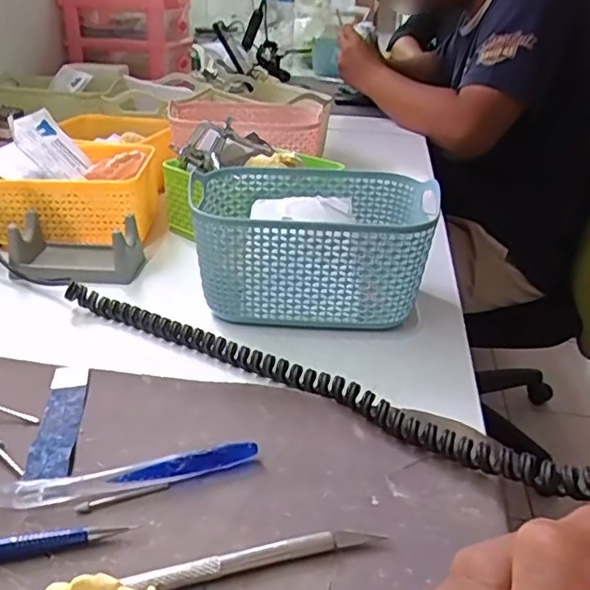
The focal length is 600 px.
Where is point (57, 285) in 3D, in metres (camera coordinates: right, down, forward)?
(-0.179, -0.007, 0.449)

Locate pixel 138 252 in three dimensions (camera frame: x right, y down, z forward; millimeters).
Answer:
(-130, -35, 496)

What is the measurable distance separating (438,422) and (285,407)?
86 mm

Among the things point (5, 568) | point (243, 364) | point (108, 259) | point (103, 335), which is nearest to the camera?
point (5, 568)

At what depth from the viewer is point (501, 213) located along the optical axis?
1.150 m

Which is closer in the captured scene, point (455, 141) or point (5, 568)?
point (5, 568)

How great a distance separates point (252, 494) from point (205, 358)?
0.400ft

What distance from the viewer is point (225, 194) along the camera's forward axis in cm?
47.6

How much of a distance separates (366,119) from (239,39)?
0.639 meters

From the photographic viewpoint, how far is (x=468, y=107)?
0.949 metres

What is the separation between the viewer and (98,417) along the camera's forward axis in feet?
1.060

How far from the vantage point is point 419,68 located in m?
1.508

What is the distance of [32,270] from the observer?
0.465 metres

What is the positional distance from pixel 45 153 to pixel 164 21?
19.09 inches

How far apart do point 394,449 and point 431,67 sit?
136.1 cm

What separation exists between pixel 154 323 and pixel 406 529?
0.713 ft

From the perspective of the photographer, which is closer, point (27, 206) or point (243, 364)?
point (243, 364)

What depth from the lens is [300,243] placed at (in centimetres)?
38.3

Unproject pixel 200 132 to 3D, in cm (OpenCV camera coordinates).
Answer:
(-8.3, -14.2, 52.5)

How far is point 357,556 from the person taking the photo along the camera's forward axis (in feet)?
0.821

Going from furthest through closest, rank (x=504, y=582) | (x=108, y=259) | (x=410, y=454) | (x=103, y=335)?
1. (x=108, y=259)
2. (x=103, y=335)
3. (x=410, y=454)
4. (x=504, y=582)

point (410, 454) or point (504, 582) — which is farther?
point (410, 454)

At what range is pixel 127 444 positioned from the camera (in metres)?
0.308
